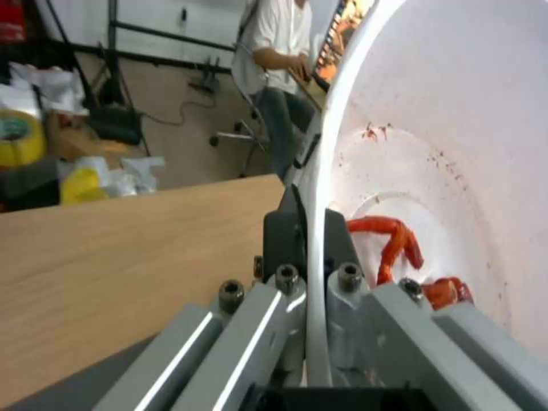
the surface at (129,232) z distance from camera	23.5 inches
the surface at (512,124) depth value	7.9 inches
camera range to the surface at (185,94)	104.4 inches
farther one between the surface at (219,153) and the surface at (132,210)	the surface at (219,153)
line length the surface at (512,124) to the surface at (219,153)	88.9 inches
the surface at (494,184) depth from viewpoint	8.5 inches
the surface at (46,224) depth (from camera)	21.0 inches
